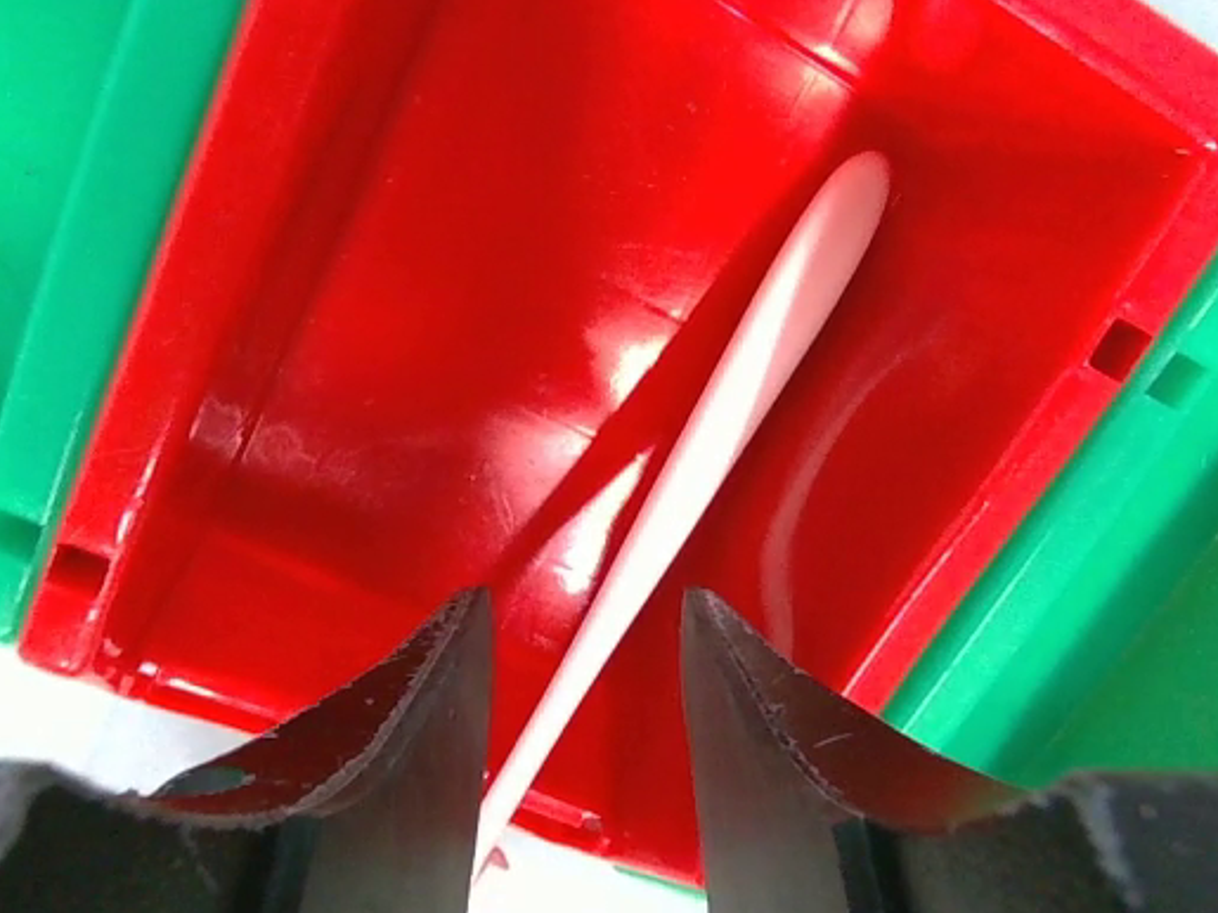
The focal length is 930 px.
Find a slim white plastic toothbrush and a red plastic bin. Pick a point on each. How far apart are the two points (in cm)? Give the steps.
Slim white plastic toothbrush: pixel (810, 273), depth ≈ 18.4 cm
Red plastic bin: pixel (504, 164), depth ≈ 18.7 cm
Gap across the image ≈ 6.5 cm
Depth gap = 18.7 − 18.4 = 0.3 cm
Total distance = √(gap across the image² + depth gap²) = √(6.5² + 0.3²) = 6.5 cm
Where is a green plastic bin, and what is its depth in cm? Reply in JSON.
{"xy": [22, 76], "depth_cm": 17.4}
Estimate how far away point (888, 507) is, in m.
0.167
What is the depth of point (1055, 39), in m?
0.121
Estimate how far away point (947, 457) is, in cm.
15.6
